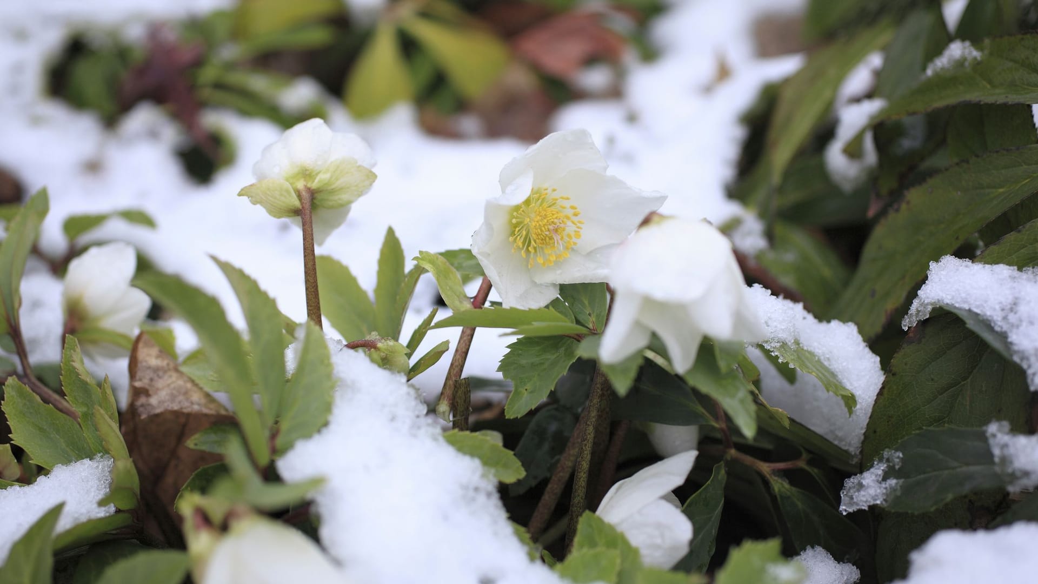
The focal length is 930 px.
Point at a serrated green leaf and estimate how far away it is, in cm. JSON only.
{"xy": [215, 350], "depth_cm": 28.1}
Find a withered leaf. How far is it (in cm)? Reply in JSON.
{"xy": [166, 431], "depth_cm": 33.4}
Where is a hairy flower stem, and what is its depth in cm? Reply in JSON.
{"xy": [586, 453], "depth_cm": 35.4}
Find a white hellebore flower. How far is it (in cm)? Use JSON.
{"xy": [556, 219], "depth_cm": 36.1}
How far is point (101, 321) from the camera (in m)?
0.475
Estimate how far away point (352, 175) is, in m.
0.381
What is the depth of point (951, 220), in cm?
43.5
